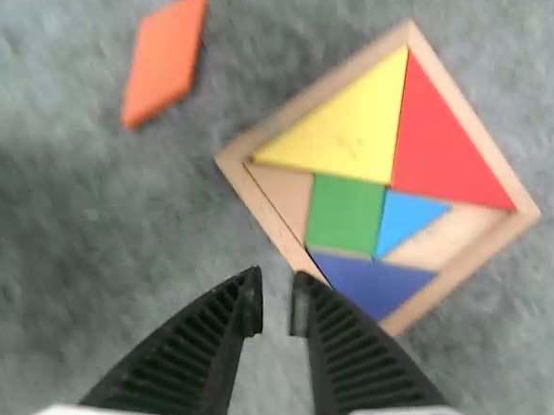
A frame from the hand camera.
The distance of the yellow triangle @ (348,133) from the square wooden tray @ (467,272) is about 0.092 metres.
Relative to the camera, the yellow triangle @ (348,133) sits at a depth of 0.211 metres.
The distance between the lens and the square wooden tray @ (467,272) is 0.217 metres.
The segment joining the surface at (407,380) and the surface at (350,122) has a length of 0.147 metres.
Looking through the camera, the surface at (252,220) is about 0.213 metres away.
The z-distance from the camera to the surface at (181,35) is 0.207 metres.
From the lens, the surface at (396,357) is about 0.092 metres away.
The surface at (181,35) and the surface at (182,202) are 0.080 metres apart.
